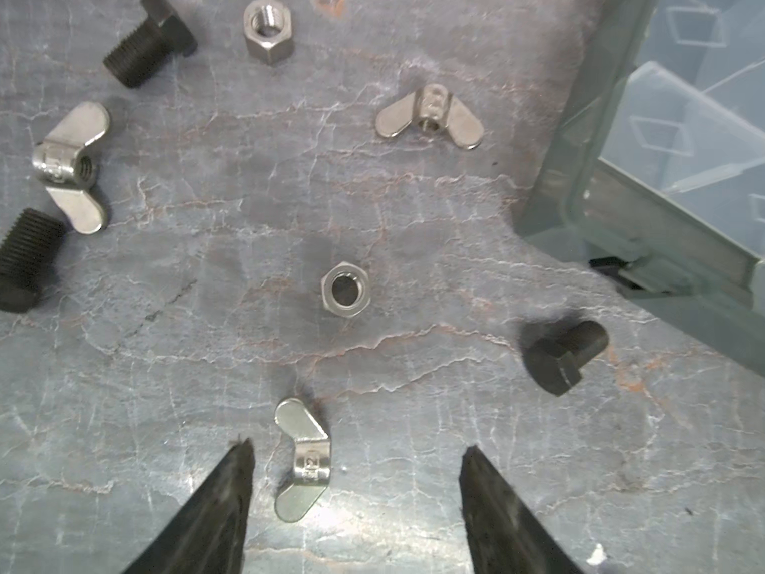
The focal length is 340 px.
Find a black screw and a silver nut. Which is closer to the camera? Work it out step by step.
Black screw: pixel (3, 287), depth ≈ 13.5 cm
Silver nut: pixel (347, 278), depth ≈ 16.6 cm
Depths: 13.5 < 16.6
Closer: black screw
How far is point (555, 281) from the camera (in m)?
0.186
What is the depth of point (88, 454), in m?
0.151
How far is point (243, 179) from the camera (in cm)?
17.1
